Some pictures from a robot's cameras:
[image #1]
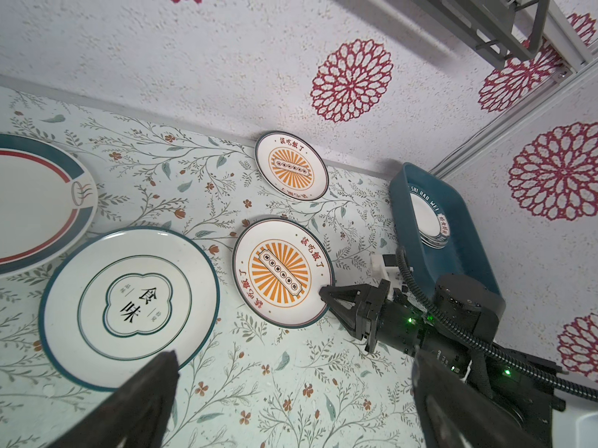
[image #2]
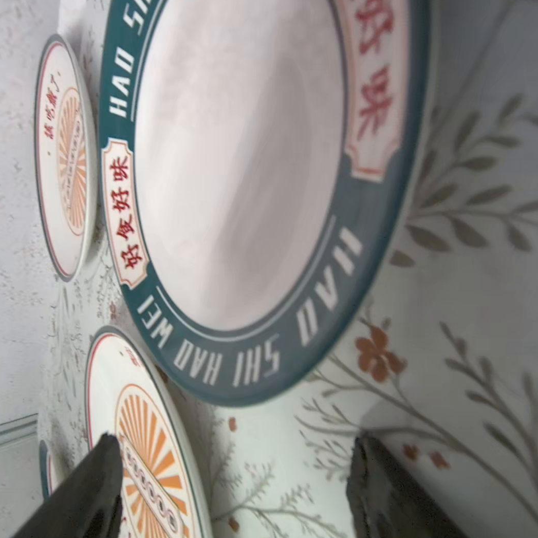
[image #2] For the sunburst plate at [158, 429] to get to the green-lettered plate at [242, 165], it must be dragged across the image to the right.
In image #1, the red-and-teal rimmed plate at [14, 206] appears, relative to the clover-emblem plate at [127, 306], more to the left.
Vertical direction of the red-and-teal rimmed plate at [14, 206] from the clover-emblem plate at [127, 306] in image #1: up
